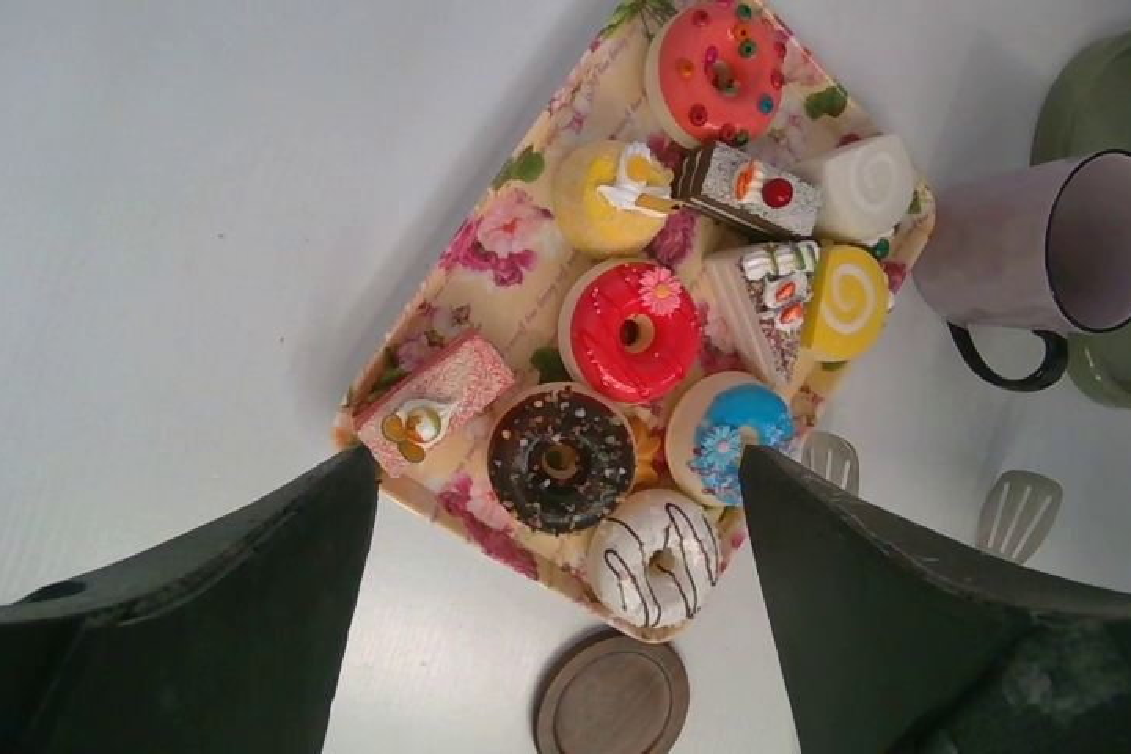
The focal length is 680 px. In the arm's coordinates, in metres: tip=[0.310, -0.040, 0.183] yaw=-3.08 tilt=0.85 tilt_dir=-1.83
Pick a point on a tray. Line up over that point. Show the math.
Tray: at (509, 267)
Where the gripper would land: (450, 395)
Offset right in the image ~ 0.034 m
Offset up in the image ~ 0.054 m
Image right, in the arm's axes = (cos(yaw), sin(yaw)) = (cos(-3.08), sin(-3.08)) = (-0.998, -0.062)
Image up, in the arm's axes = (-sin(yaw), cos(yaw)) = (0.062, -0.998)
Move = offset right * image right + offset up * image up = 0.034 * (-0.998, -0.062) + 0.054 * (0.062, -0.998) = (-0.031, -0.056) m
New position = tip + move = (0.310, -0.040) + (-0.031, -0.056) = (0.279, -0.096) m
Distance to move = sqrt((-0.031)**2 + (-0.056)**2) = 0.064 m
Lined up already (within 0.02 m)? 0.064 >= 0.02, so no
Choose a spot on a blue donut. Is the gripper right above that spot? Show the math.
Blue donut: at (745, 412)
Where the gripper would land: (450, 395)
Offset right in the image ~ 0.143 m
Offset up in the image ~ -0.015 m
Image right, in the arm's axes = (cos(yaw), sin(yaw)) = (cos(-3.08), sin(-3.08)) = (-0.998, -0.062)
Image up, in the arm's axes = (-sin(yaw), cos(yaw)) = (0.062, -0.998)
Move = offset right * image right + offset up * image up = 0.143 * (-0.998, -0.062) + (-0.015) * (0.062, -0.998) = (-0.144, 0.006) m
New position = tip + move = (0.310, -0.040) + (-0.144, 0.006) = (0.166, -0.034) m
Distance to move = sqrt((-0.144)**2 + 0.006**2) = 0.144 m
Lined up (within 0.02 m)? 0.144 >= 0.02, so no
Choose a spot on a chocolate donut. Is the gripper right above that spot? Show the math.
Chocolate donut: at (560, 443)
Where the gripper would land: (450, 395)
Offset right in the image ~ 0.049 m
Offset up in the image ~ -0.024 m
Image right, in the arm's axes = (cos(yaw), sin(yaw)) = (cos(-3.08), sin(-3.08)) = (-0.998, -0.062)
Image up, in the arm's axes = (-sin(yaw), cos(yaw)) = (0.062, -0.998)
Move = offset right * image right + offset up * image up = 0.049 * (-0.998, -0.062) + (-0.024) * (0.062, -0.998) = (-0.050, 0.021) m
New position = tip + move = (0.310, -0.040) + (-0.050, 0.021) = (0.260, -0.019) m
Distance to move = sqrt((-0.050)**2 + 0.021**2) = 0.054 m
Lined up (within 0.02 m)? 0.054 >= 0.02, so no
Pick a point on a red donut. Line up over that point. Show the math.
Red donut: at (717, 47)
Where the gripper would land: (450, 395)
Offset right in the image ~ 0.124 m
Offset up in the image ~ 0.154 m
Image right, in the arm's axes = (cos(yaw), sin(yaw)) = (cos(-3.08), sin(-3.08)) = (-0.998, -0.062)
Image up, in the arm's axes = (-sin(yaw), cos(yaw)) = (0.062, -0.998)
Move = offset right * image right + offset up * image up = 0.124 * (-0.998, -0.062) + 0.154 * (0.062, -0.998) = (-0.114, -0.161) m
New position = tip + move = (0.310, -0.040) + (-0.114, -0.161) = (0.196, -0.201) m
Distance to move = sqrt((-0.114)**2 + (-0.161)**2) = 0.197 m
Lined up already (within 0.02 m)? 0.197 >= 0.02, so no
